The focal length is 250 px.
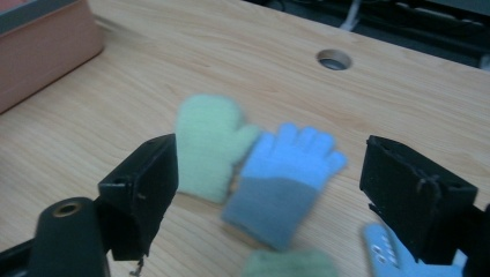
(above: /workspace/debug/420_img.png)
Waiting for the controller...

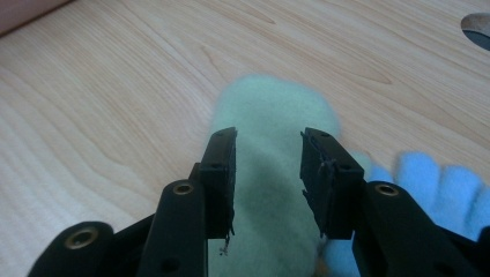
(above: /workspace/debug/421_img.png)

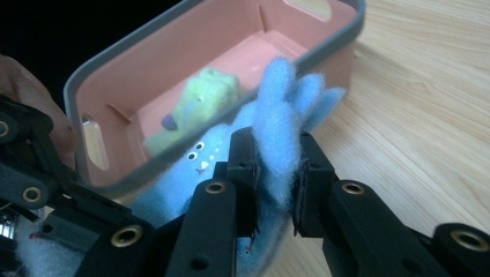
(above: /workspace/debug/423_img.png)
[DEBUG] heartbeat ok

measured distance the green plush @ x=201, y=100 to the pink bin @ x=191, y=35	127 mm
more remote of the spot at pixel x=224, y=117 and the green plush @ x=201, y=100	the green plush @ x=201, y=100
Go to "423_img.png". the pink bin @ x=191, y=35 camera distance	319 mm
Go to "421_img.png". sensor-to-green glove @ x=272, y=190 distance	110 mm
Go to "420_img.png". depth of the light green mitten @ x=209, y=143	233 mm
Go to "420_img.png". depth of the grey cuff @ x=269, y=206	200 mm
